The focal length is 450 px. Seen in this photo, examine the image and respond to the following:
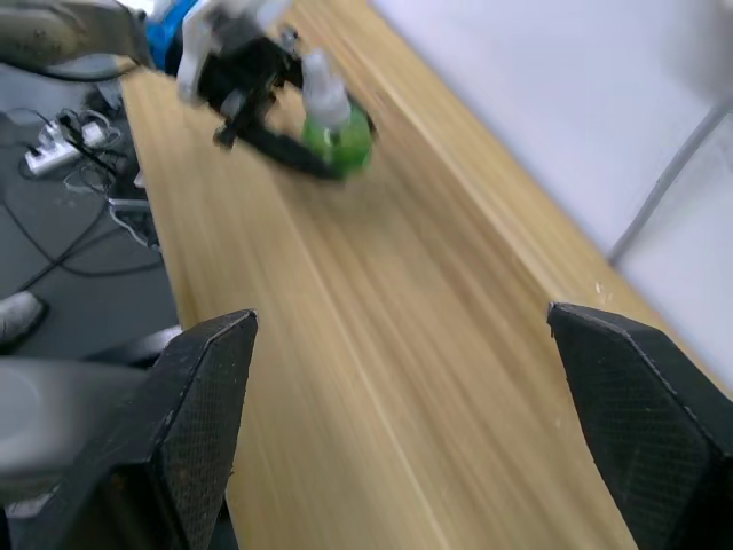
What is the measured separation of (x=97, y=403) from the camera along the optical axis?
0.351 metres

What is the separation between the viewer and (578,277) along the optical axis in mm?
315

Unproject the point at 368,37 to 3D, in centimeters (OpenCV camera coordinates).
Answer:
(0.0, -27.0, 50.0)

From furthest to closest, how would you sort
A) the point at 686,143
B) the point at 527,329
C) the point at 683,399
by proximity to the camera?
the point at 527,329, the point at 686,143, the point at 683,399

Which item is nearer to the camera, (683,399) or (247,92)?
(683,399)

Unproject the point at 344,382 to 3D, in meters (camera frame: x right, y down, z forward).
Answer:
(-0.015, 0.066, 0.279)

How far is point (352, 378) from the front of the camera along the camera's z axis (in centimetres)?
28.0

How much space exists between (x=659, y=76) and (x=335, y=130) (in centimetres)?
19.7

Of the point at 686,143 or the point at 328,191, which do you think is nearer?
the point at 686,143

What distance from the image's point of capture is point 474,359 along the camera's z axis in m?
0.285

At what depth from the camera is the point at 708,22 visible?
0.694 ft

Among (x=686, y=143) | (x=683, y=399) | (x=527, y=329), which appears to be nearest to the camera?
(x=683, y=399)

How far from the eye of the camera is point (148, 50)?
0.899 feet

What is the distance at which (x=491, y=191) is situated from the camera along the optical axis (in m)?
0.361

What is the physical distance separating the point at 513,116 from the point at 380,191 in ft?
0.444

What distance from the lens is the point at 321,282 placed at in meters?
0.318

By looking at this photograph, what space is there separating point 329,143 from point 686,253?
0.242m

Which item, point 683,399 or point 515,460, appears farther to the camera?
point 515,460

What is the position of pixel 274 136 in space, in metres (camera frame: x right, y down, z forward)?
(-0.063, -0.093, 0.299)

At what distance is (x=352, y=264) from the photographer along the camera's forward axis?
0.325 meters

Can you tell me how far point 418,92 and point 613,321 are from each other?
1.316ft

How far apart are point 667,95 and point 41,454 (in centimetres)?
45.5

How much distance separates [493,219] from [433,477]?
0.633 ft
